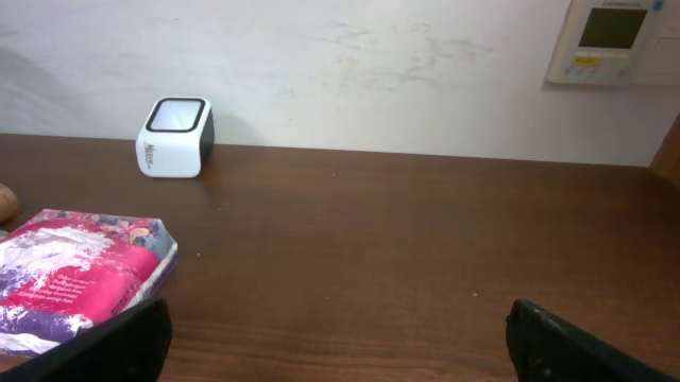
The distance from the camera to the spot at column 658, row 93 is 56.1 cm.
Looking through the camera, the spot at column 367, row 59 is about 55.1 cm away.
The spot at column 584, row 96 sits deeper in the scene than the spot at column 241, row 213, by 13.0 cm.
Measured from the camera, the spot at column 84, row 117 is 61.4 cm away.
